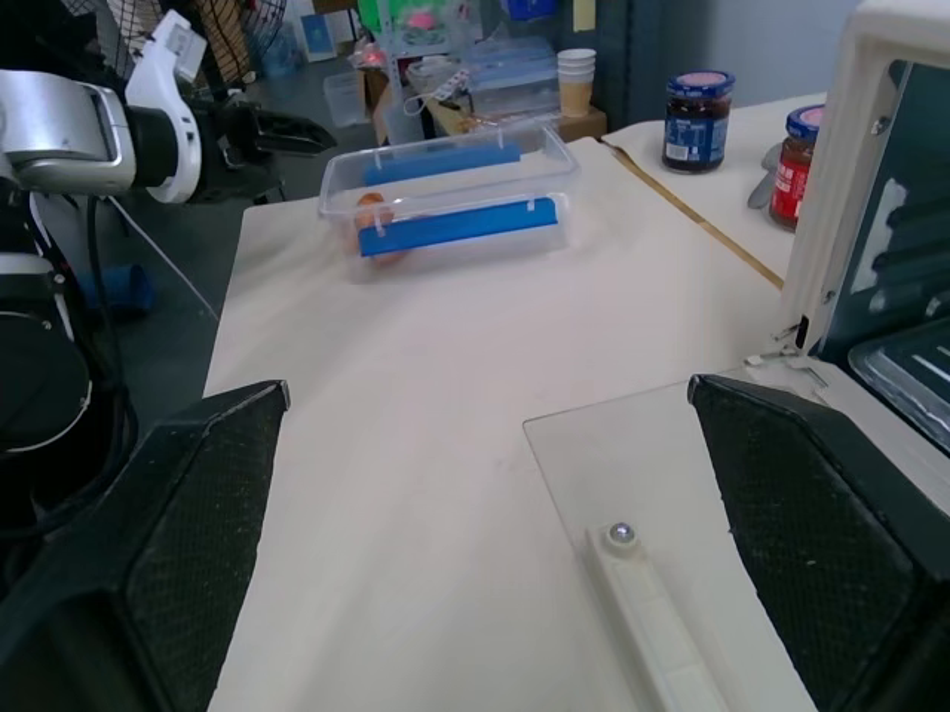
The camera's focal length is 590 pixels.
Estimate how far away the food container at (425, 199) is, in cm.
42.6
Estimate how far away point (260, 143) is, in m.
0.444
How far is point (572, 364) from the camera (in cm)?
36.4
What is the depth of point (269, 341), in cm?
43.0
